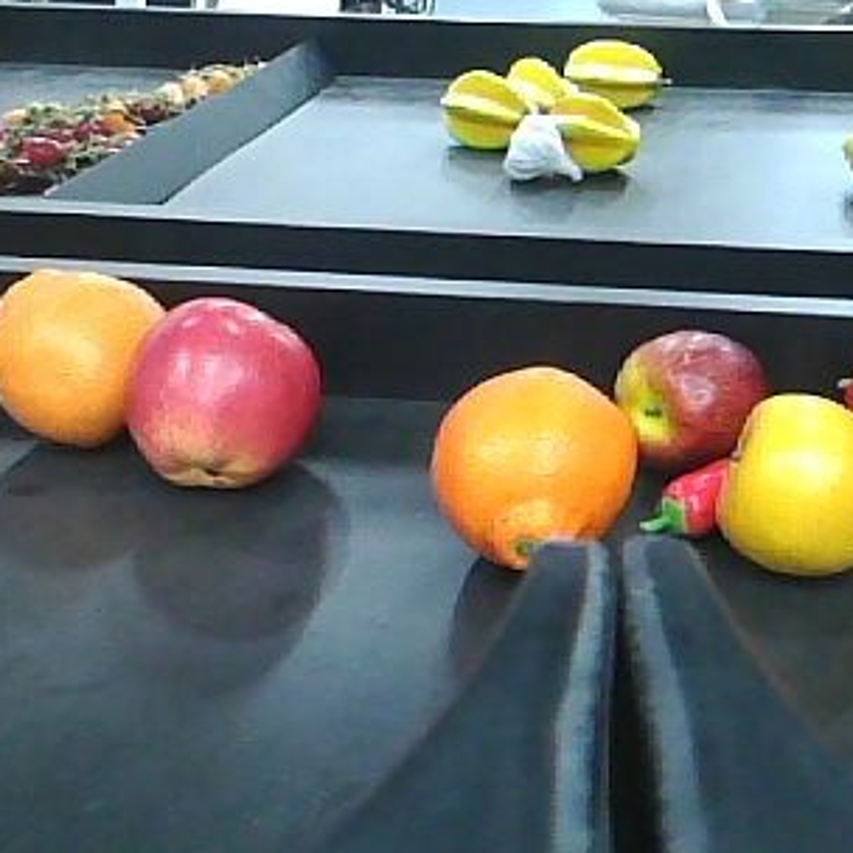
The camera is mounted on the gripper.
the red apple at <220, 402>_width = 9.0 cm
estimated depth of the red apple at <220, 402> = 67.0 cm
